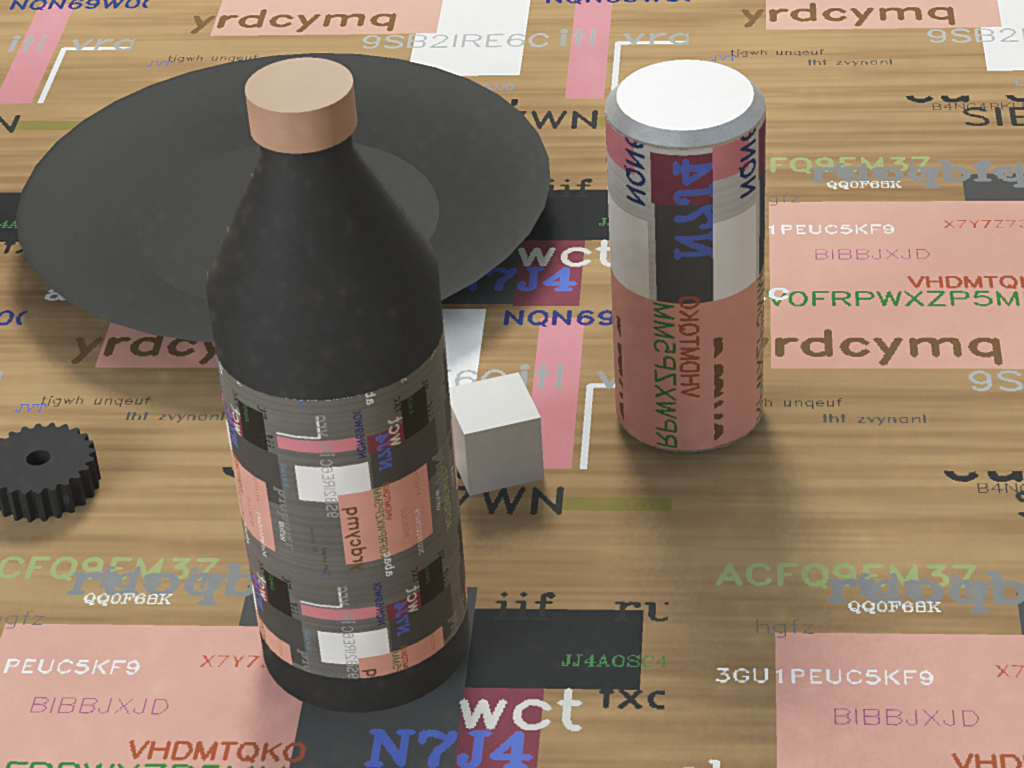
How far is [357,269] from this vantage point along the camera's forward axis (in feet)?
2.269

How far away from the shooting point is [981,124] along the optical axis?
3.413 ft

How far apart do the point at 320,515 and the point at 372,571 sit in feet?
0.089

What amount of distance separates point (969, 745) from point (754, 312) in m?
0.173

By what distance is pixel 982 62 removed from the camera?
1.081 m

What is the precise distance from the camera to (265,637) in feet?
2.574

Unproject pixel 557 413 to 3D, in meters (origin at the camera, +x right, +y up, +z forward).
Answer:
(0.017, -0.011, 0.897)

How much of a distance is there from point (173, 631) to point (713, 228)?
0.731 ft

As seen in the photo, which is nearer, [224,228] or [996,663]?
[996,663]

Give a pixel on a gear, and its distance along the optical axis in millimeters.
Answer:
[46, 472], 865 millimeters

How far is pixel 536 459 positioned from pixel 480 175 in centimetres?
18.6

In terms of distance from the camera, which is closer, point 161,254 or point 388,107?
point 161,254

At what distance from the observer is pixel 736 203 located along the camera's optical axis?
812 mm

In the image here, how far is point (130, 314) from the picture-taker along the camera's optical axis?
932 mm

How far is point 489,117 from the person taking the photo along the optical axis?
103.3 cm

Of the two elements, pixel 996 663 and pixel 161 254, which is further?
pixel 161 254

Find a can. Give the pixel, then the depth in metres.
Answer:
[687, 253], 0.818 metres

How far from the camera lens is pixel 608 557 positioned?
2.732 ft

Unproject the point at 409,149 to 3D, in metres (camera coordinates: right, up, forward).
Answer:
(-0.043, 0.099, 1.038)
